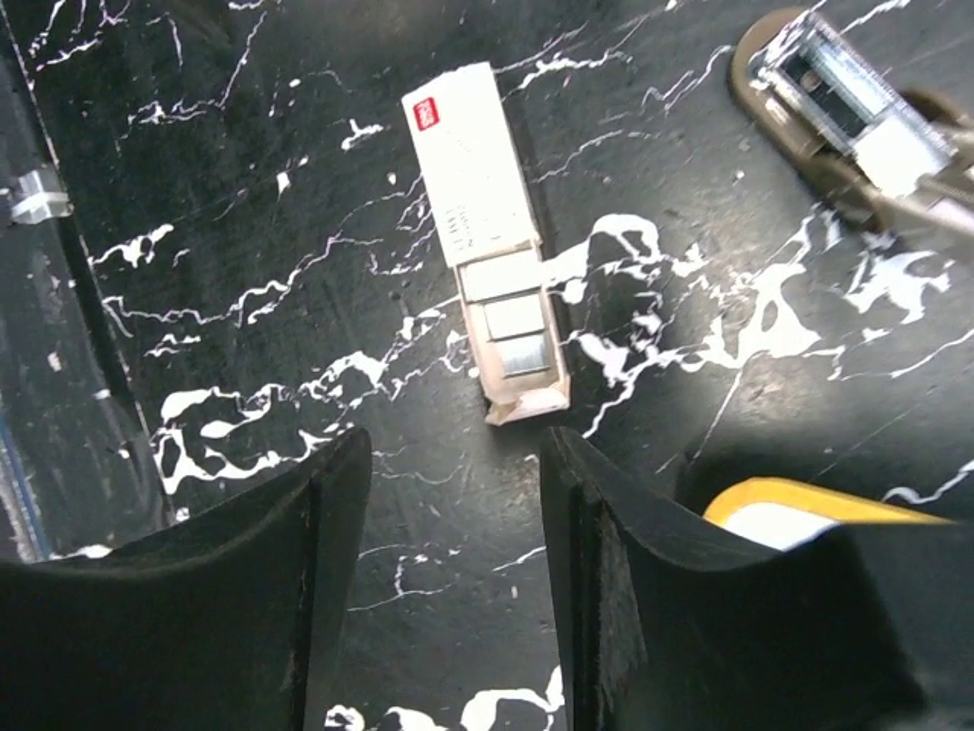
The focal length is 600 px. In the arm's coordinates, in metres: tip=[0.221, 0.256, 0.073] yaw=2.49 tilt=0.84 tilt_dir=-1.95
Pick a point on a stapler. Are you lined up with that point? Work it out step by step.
Stapler: pixel (888, 153)
Spot straight below the gripper: (500, 412)
Gap right in the image ≈ 0.102 m
Gap up in the image ≈ 0.072 m
Image right, in the arm's axes = (cos(yaw), sin(yaw)) = (cos(2.49), sin(2.49)) = (-0.795, 0.606)
Image up, in the arm's axes = (-sin(yaw), cos(yaw)) = (-0.606, -0.795)
Move = gap right × image right + gap up × image up = 0.102 × (-0.795, 0.606) + 0.072 × (-0.606, -0.795) = (-0.125, 0.005) m
New position = tip + move = (0.221, 0.256) + (-0.125, 0.005) = (0.096, 0.261) m
Length of the move = √((-0.125)² + 0.005²) = 0.125 m
Lined up (within 0.02 m)? 0.125 ≥ 0.02, so no
